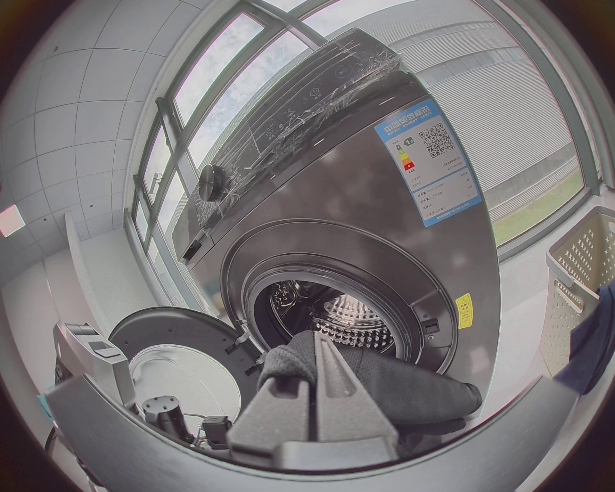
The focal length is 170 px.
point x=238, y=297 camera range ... 13 in.
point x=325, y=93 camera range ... 5 in.
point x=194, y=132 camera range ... 47 in.
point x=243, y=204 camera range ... 9 in.
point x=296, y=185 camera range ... 7 in.
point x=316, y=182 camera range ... 7 in.
